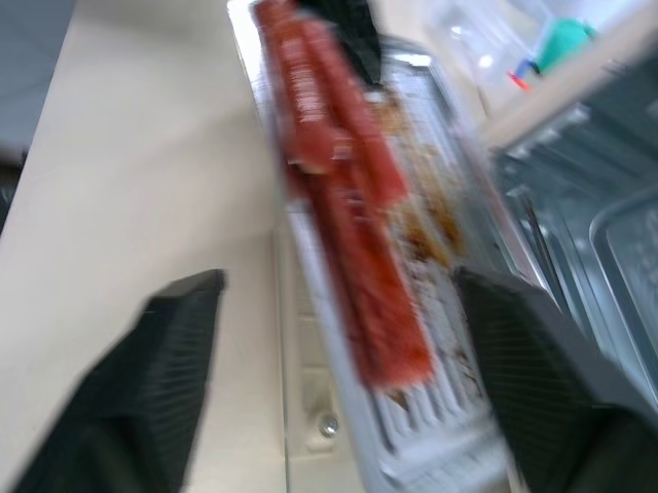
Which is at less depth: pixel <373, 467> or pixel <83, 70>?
pixel <373, 467>
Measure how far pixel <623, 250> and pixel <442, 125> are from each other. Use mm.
about 234 mm
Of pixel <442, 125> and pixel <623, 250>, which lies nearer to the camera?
pixel <442, 125>
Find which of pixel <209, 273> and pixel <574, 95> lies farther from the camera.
pixel <574, 95>
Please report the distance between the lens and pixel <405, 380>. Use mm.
about 131 mm
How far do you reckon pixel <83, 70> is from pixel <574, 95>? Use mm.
about 298 mm
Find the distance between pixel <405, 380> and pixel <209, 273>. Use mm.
about 73 mm
